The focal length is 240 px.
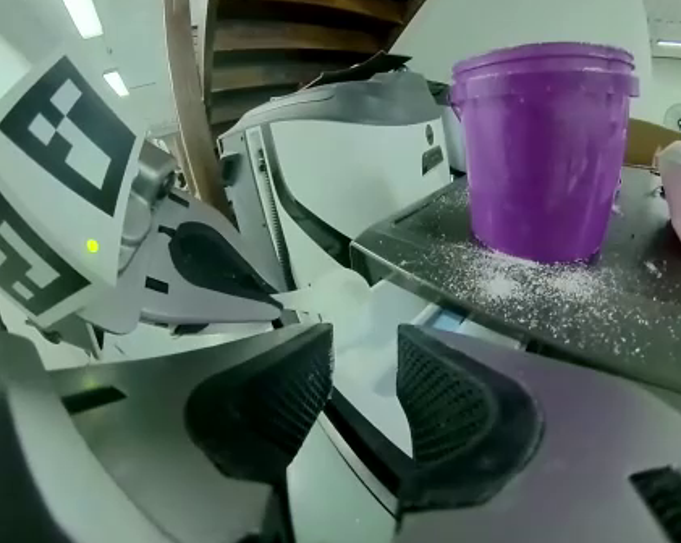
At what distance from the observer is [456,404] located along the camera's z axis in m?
0.067

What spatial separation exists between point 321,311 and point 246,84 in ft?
4.930

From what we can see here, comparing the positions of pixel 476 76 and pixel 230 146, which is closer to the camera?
pixel 476 76

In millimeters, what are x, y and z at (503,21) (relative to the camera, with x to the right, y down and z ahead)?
(838, -1231, 662)

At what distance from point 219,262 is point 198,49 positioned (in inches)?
57.13

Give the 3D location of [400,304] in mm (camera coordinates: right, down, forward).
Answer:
(61, 35, 251)

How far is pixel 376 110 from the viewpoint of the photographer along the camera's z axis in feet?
1.327

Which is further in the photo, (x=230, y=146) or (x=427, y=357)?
(x=230, y=146)

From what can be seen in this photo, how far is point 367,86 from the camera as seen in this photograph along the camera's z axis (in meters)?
0.406

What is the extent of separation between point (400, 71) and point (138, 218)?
2.020 ft

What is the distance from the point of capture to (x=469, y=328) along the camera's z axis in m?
0.202

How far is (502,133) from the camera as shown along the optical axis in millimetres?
135

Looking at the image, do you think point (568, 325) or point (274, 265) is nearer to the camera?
point (568, 325)

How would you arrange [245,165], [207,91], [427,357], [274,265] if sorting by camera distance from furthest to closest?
[207,91]
[274,265]
[245,165]
[427,357]

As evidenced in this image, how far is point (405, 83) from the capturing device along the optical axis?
0.438 metres

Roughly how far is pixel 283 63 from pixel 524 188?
164.0 cm

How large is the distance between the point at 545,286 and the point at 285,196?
1.779 feet

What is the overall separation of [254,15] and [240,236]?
4.431ft

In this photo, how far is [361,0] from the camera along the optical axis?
82.2 cm

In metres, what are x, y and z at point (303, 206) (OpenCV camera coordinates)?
(-0.088, -0.149, 0.551)

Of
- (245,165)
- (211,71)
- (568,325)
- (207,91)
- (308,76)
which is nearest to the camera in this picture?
(568,325)

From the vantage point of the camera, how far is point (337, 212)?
1.697ft

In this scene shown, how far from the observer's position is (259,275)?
0.184 m
